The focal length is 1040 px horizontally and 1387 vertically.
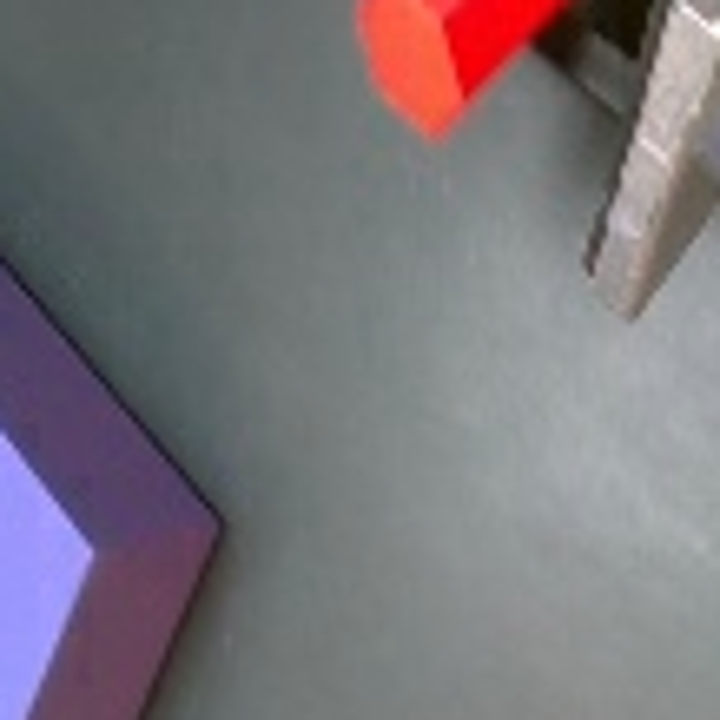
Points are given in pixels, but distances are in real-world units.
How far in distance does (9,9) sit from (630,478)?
21.3cm

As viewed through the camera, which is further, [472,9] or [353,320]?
[353,320]

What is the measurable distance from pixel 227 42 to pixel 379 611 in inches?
4.69

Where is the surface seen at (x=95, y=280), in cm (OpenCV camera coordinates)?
(-7.6, -1.7, 29.6)

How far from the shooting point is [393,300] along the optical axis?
0.26 m

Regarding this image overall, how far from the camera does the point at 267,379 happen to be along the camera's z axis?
27.1cm

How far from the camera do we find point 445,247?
0.25 meters

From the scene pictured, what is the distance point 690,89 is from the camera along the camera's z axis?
0.11 m

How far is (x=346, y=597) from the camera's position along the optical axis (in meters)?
0.26

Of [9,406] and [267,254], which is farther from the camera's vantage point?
[267,254]

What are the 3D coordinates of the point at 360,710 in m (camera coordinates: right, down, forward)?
(0.000, 0.063, 0.258)

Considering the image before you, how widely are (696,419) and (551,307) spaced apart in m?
0.04

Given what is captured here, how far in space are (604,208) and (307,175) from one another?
144 millimetres

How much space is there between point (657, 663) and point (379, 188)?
0.340 ft

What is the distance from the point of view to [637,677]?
22.9cm

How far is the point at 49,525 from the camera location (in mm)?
232

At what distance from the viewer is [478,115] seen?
245 mm

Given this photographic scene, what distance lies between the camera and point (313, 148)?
0.870ft

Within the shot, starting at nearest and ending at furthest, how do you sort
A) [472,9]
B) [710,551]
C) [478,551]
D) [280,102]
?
[472,9] → [710,551] → [478,551] → [280,102]

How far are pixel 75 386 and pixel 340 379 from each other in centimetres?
7.4

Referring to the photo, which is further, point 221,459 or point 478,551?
point 221,459

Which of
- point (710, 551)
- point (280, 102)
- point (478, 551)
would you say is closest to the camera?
point (710, 551)

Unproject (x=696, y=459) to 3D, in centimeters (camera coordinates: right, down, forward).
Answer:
(7.1, 1.5, 22.3)
